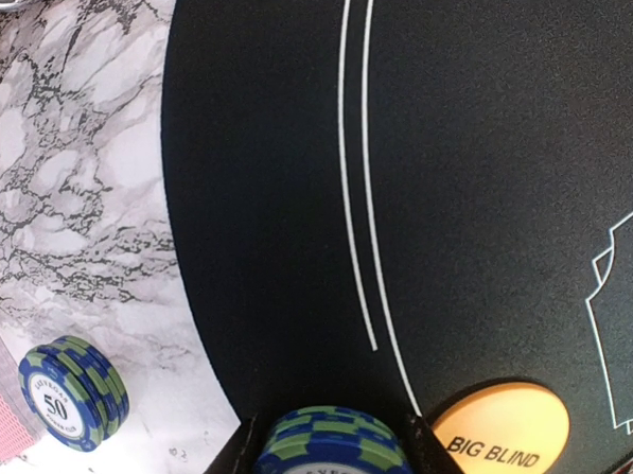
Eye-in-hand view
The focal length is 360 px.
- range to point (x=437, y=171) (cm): 7.7
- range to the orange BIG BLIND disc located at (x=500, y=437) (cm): 8.4
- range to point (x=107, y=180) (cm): 9.1
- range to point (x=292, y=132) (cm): 8.0
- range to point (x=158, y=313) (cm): 9.6
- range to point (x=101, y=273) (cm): 9.7
